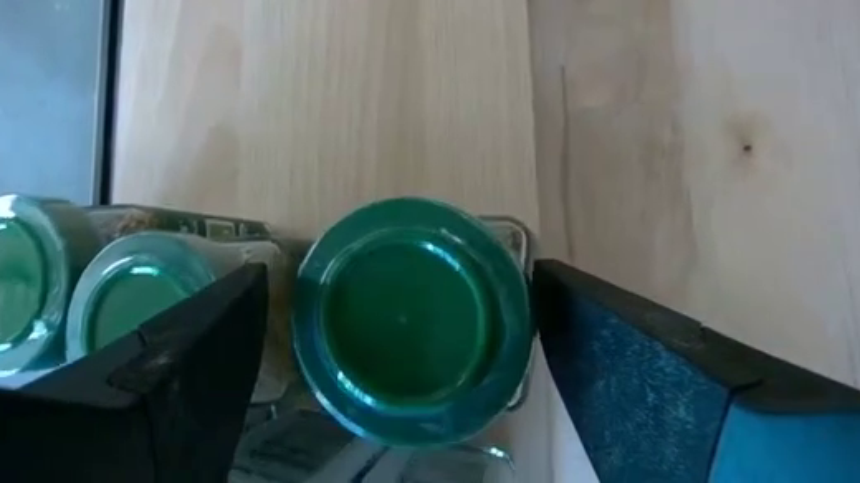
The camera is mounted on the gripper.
Q1. In this image, is the green-lidded spice jar narrower than 0.9 inches?
[A] Yes [B] No
A1. B

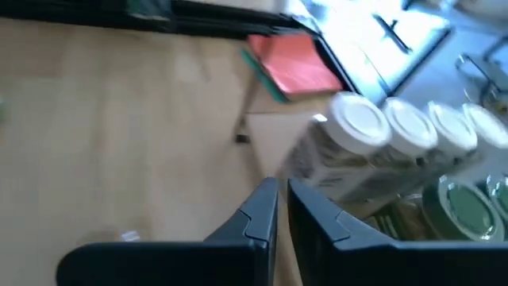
Q2. In this image, is the white tops narrower than 0.9 inches?
[A] No [B] Yes
A2. A

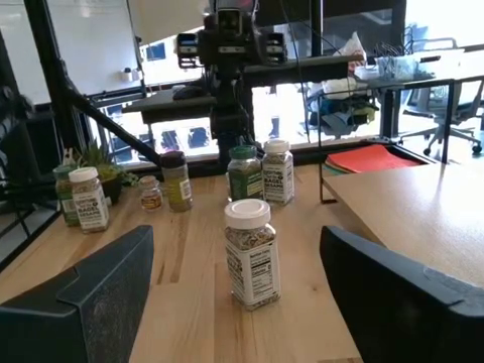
Q3. In this image, is the seasoning bottle narrower than 1.1 inches?
[A] Yes [B] No
A3. B

